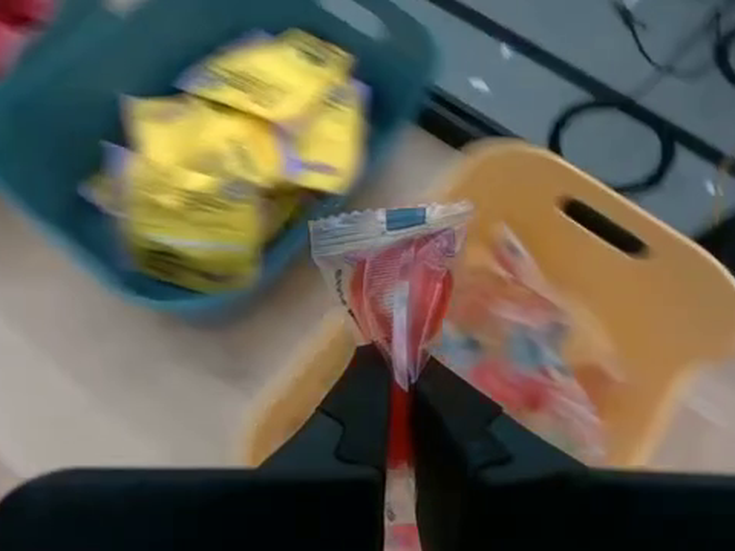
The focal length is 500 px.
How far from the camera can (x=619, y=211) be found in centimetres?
23.4

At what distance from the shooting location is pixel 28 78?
8.62 inches

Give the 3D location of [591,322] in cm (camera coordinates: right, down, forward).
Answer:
(12.5, 2.6, 28.1)

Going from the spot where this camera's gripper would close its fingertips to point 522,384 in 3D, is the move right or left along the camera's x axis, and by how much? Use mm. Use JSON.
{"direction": "right", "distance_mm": 71}

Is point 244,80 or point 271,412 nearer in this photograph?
point 271,412

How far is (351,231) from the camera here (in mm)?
103

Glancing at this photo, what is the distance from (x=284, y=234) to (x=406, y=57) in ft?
0.390

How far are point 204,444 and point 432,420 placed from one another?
0.658 feet

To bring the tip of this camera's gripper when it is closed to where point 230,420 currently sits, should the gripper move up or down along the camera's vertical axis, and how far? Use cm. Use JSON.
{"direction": "down", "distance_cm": 5.4}

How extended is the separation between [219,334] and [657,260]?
22.2cm

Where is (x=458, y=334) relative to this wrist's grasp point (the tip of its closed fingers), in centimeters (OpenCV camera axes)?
(4.2, 1.2, 15.4)

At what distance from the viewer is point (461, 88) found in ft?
4.713

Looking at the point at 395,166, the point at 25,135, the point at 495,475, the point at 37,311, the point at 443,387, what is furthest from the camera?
the point at 395,166

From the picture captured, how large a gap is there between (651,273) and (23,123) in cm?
30.6

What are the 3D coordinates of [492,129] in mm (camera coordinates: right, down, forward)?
(78, -92, 316)

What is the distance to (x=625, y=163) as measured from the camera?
130.4 centimetres

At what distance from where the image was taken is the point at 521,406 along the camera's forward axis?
0.779 feet

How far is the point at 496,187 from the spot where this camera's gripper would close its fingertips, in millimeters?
167

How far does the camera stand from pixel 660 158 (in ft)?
3.802

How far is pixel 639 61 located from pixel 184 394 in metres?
1.750

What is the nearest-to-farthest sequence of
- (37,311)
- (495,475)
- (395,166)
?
(495,475), (37,311), (395,166)

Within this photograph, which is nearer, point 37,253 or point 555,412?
point 555,412

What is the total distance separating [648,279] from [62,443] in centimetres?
29.8

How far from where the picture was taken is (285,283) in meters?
0.281

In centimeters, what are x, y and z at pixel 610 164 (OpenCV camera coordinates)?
(62.5, -28.6, 129.9)

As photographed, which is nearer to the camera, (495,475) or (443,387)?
(495,475)

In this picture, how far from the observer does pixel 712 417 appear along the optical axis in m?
0.278
